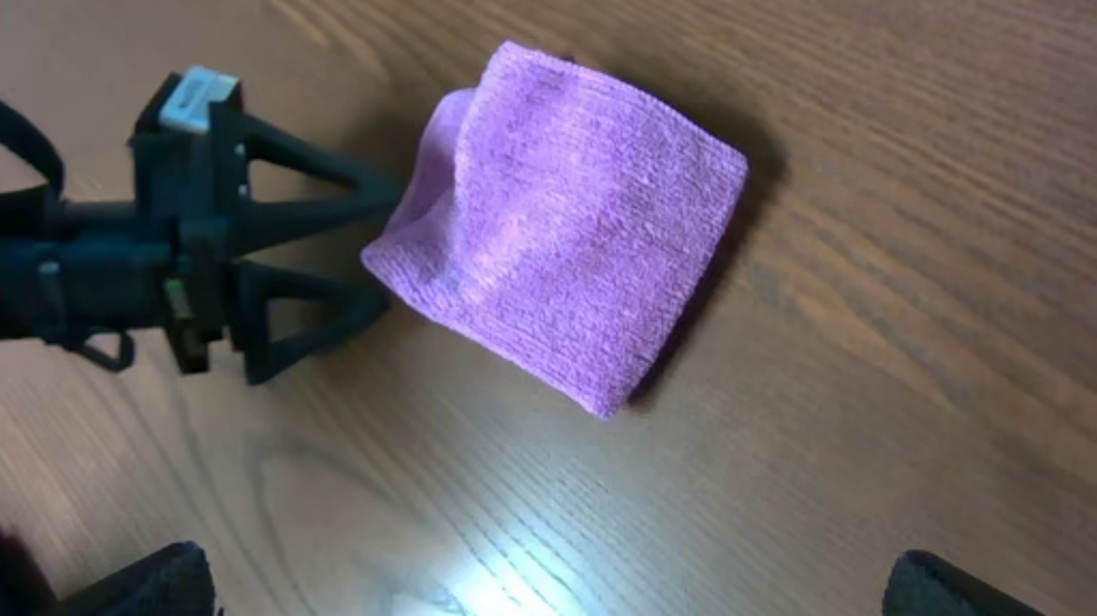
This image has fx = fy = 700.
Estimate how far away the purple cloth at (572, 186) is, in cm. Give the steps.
True size ~ 12.8 cm
Edges: (483, 343), (630, 86)
Apparent size = sqrt((630 - 483)**2 + (343 - 86)**2) = 296 px
Distance = focal length * true size / apparent size = 700 * 12.8 / 296 = 30.3 cm
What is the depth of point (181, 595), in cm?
8.9
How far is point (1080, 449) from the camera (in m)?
0.253
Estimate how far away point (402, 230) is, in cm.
34.9
